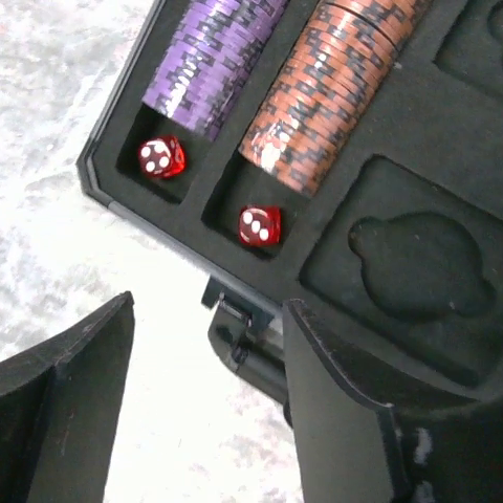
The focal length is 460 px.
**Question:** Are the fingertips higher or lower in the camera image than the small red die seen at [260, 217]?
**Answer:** In the camera image, the fingertips appear lower than the small red die seen at [260, 217].

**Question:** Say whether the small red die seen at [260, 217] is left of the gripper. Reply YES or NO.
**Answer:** NO

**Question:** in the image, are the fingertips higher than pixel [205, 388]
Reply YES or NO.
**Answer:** YES.

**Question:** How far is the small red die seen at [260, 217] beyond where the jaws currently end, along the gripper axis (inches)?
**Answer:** Looks like 2.6 in.

